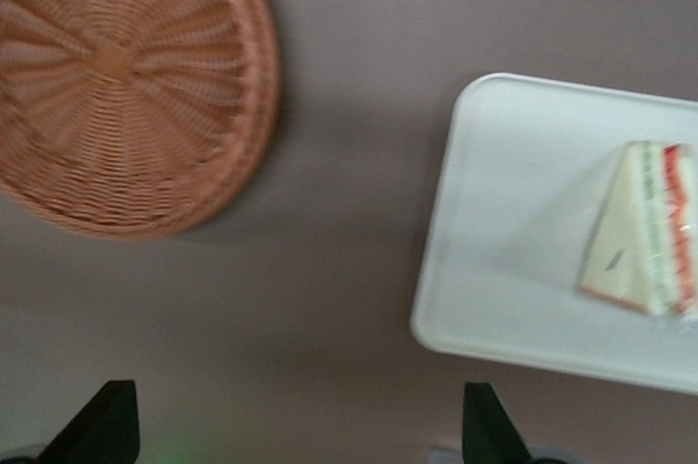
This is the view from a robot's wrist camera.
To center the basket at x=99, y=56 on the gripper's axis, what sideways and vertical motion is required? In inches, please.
left by 7.6in, up by 5.1in
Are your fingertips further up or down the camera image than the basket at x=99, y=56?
down
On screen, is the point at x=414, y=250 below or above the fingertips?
above
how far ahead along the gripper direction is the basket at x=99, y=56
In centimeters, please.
32.8cm
